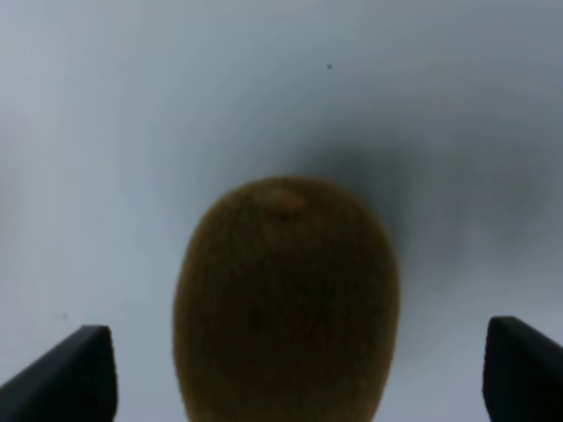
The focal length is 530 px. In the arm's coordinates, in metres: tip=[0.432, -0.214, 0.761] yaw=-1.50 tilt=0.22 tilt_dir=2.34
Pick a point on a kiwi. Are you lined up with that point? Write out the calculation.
Kiwi: pixel (286, 300)
Spot straight below the gripper: (300, 350)
Error right in the picture ≈ -0.004 m
Error up in the picture ≈ 0.012 m
Picture right, in the arm's axes = (cos(yaw), sin(yaw)) = (cos(-1.50), sin(-1.50)) = (0.071, -0.997)
Picture up, in the arm's axes = (-sin(yaw), cos(yaw)) = (0.997, 0.071)
Move = error right · picture right + error up · picture up = -0.004 · (0.071, -0.997) + 0.012 · (0.997, 0.071) = (0.012, 0.005) m
Goal = tip + move = (0.432, -0.214) + (0.012, 0.005) = (0.444, -0.209) m
Length of the move = √(0.012² + 0.005²) = 0.013 m
Lined up (within 0.02 m)? 0.013 < 0.02, so yes
